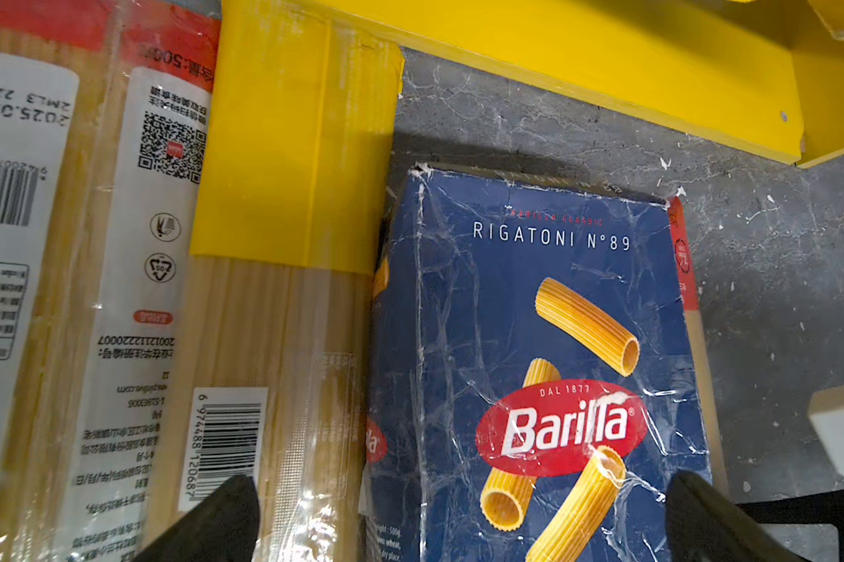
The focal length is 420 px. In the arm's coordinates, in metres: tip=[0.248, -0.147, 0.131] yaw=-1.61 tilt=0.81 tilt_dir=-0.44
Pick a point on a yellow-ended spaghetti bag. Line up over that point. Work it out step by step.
Yellow-ended spaghetti bag: pixel (281, 299)
Spot straight below the gripper: (395, 467)
Offset right in the image ≈ -0.043 m
Offset up in the image ≈ 0.059 m
Image right, in the arm's axes = (cos(yaw), sin(yaw)) = (cos(-1.61), sin(-1.61)) = (-0.039, -0.999)
Image up, in the arm's axes = (-sin(yaw), cos(yaw)) = (0.999, -0.039)
Move = offset right · image right + offset up · image up = -0.043 · (-0.039, -0.999) + 0.059 · (0.999, -0.039) = (0.061, 0.041) m
New position = tip + move = (0.248, -0.147) + (0.061, 0.041) = (0.309, -0.106) m
Length of the move = √(0.061² + 0.041²) = 0.073 m
Lined up before the move (within 0.02 m)? 0.073 ≥ 0.02, so no
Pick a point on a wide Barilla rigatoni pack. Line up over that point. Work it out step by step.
Wide Barilla rigatoni pack: pixel (551, 400)
Spot straight below the gripper: (395, 467)
Offset right in the image ≈ 0.067 m
Offset up in the image ≈ 0.021 m
Image right, in the arm's axes = (cos(yaw), sin(yaw)) = (cos(-1.61), sin(-1.61)) = (-0.039, -0.999)
Image up, in the arm's axes = (-sin(yaw), cos(yaw)) = (0.999, -0.039)
Move = offset right · image right + offset up · image up = 0.067 · (-0.039, -0.999) + 0.021 · (0.999, -0.039) = (0.018, -0.068) m
New position = tip + move = (0.248, -0.147) + (0.018, -0.068) = (0.266, -0.215) m
Length of the move = √(0.018² + (-0.068)²) = 0.070 m
Lined up before the move (within 0.02 m)? 0.070 ≥ 0.02, so no
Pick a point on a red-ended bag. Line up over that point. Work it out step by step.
Red-ended bag: pixel (27, 299)
Spot straight below the gripper: (395, 467)
Offset right in the image ≈ -0.120 m
Offset up in the image ≈ 0.053 m
Image right, in the arm's axes = (cos(yaw), sin(yaw)) = (cos(-1.61), sin(-1.61)) = (-0.039, -0.999)
Image up, in the arm's axes = (-sin(yaw), cos(yaw)) = (0.999, -0.039)
Move = offset right · image right + offset up · image up = -0.120 · (-0.039, -0.999) + 0.053 · (0.999, -0.039) = (0.058, 0.118) m
New position = tip + move = (0.248, -0.147) + (0.058, 0.118) = (0.306, -0.029) m
Length of the move = √(0.058² + 0.118²) = 0.131 m
Lined up before the move (within 0.02 m)? 0.131 ≥ 0.02, so no
